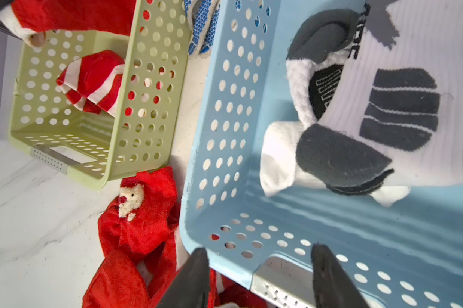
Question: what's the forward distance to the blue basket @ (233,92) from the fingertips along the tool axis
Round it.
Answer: 14 cm or so.

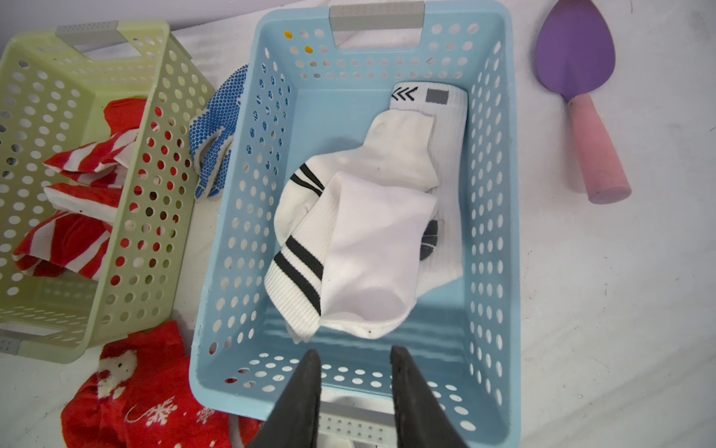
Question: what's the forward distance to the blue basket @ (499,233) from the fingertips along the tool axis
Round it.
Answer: 9 cm or so.

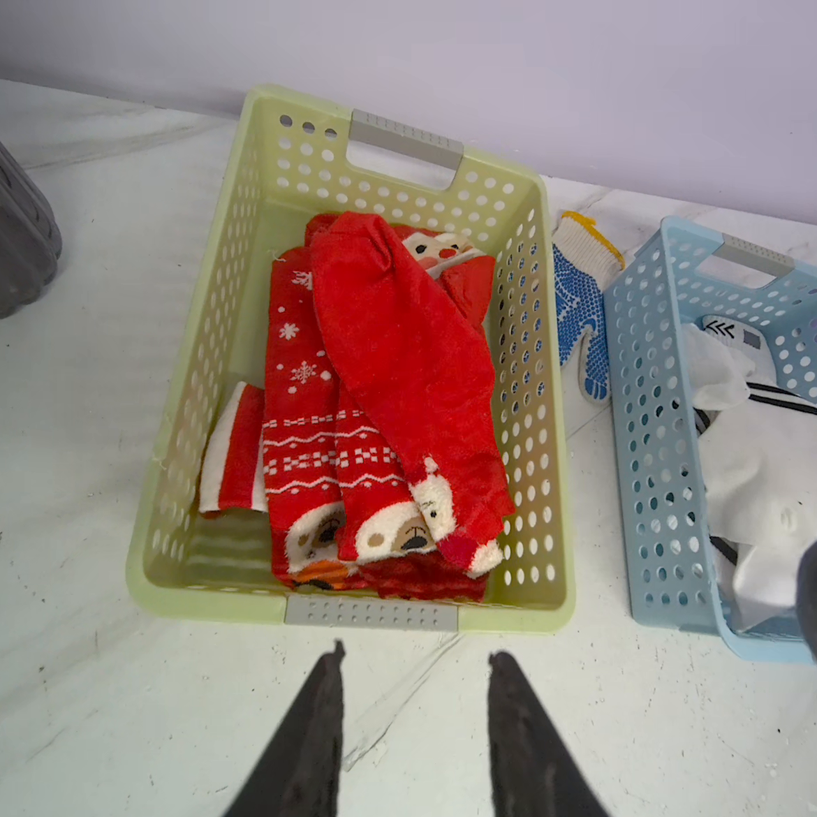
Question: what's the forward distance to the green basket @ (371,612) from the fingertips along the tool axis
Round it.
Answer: 9 cm or so.

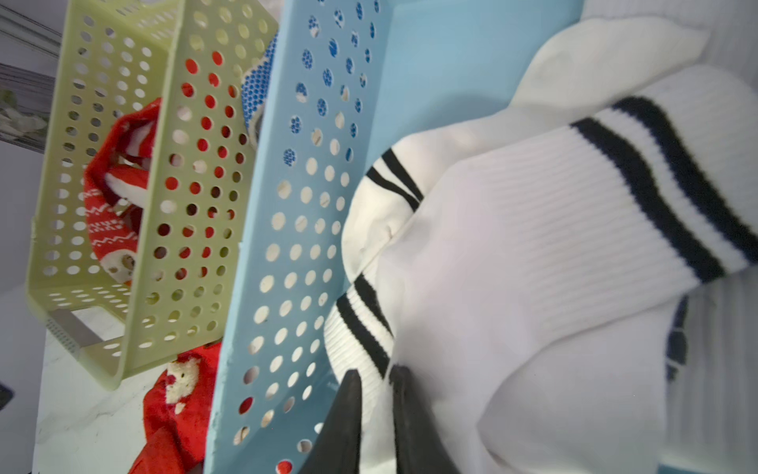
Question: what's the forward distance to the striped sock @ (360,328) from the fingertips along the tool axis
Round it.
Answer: 5 cm or so.

